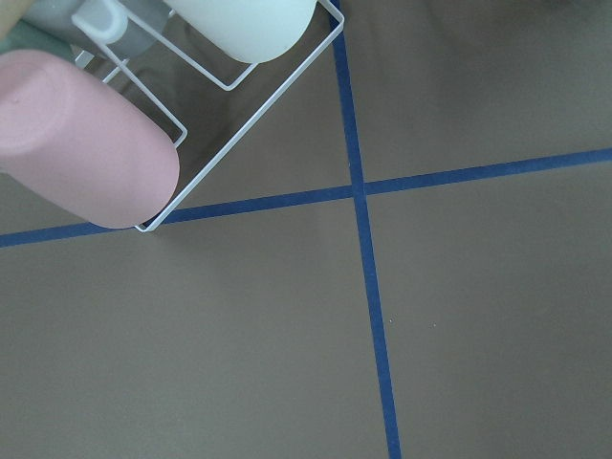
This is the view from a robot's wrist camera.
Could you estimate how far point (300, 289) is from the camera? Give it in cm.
Approx. 35.6 cm

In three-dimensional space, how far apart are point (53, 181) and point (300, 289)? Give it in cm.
Approx. 19.4 cm

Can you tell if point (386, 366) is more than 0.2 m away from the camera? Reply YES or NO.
YES

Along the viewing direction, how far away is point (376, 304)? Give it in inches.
Approx. 13.9 in

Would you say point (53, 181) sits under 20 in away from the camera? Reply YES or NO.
YES

